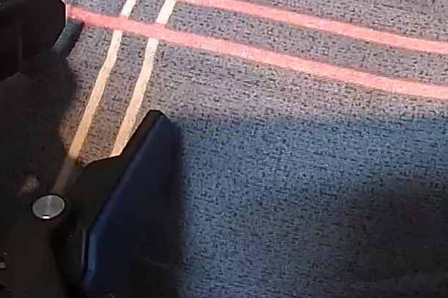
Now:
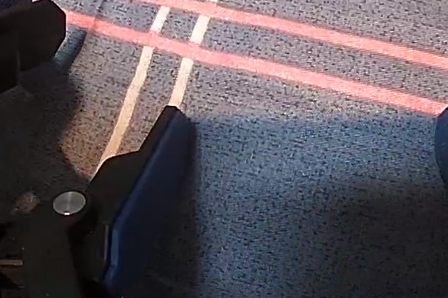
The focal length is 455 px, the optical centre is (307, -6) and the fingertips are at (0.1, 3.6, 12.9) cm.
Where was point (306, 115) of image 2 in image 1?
[267, 94]
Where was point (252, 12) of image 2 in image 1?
out of view
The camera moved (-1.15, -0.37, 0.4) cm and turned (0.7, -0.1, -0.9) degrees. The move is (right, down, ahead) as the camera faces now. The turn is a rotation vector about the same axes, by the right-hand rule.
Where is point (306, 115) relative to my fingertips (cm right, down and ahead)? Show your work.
Match in image 1: (267, 94)
Lens distortion: small
With the camera's turn undone = (267, 94) rotated by (-0.7, 0.1, 0.9) degrees = (266, 99)
Shift in x = 266 − 306 = -40 px
Pixels from centre = 266 − 307 = -41 px
Depth = (focal length × move right − pixels from centre × move ahead) ÷ shift = (455 × (-1.15) − (-41) × 0.4) ÷ (-40) = (-523.25 − (-16.4)) ÷ (-40) = -506.85 ÷ (-40) = 12.7 cm
Right of the camera = (x − centre x) × depth ÷ focal length = (306 − 307) × 12.7 ÷ 455 = 0.0 cm
Down from the camera = (y − centre y) × depth ÷ focal length = (115 − (-6)) × 12.7 ÷ 455 = 3.4 cm
From the fingertips = (right, down, depth) − fingertips = (0.0, 3.4, 12.7) − (0.1, 3.6, 12.9) = (-0.1, -0.2, -0.2) cm
Would closing now pinch that exact spot? yes
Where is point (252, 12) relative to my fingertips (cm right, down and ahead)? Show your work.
Match in image 1: out of view, so can't triangulate
Estimated depth ≈ 13.7 cm
Right of the camera = (x − centre x) × depth ÷ focal length = (252 − 307) × 13.7 ÷ 455 = -1.7 cm
Down from the camera = (y − centre y) × depth ÷ focal length = (12 − (-6)) × 13.7 ÷ 455 = 0.5 cm
From the fingertips = (right, down, depth) − fingertips = (-1.7, 0.5, 13.7) − (0.1, 3.6, 12.9) = (-1.8, -3.1, 0.8) cm
Would closing now pinch that exact spot? no
